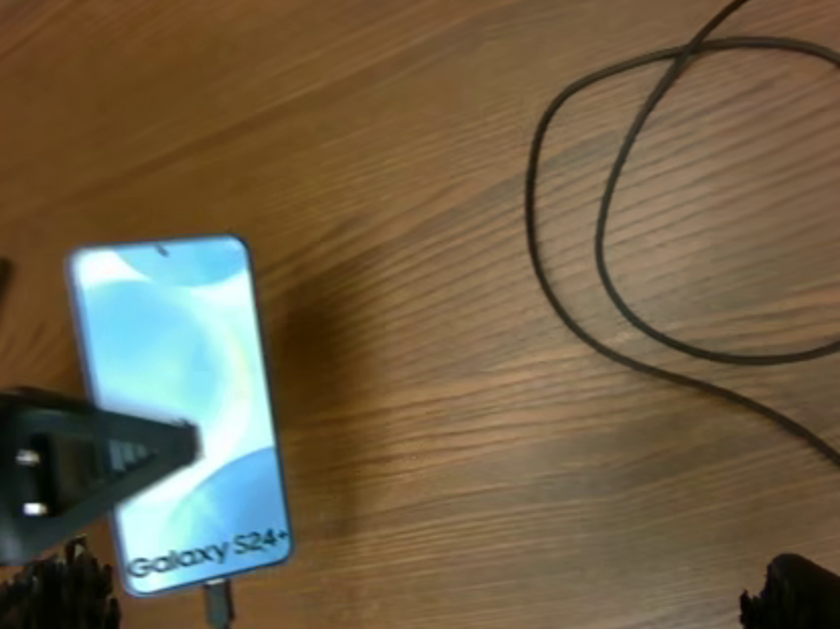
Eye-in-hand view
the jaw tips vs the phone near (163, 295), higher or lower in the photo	lower
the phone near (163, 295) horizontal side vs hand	left
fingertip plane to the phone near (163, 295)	20.1 centimeters
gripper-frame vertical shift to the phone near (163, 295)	3.0 centimeters down
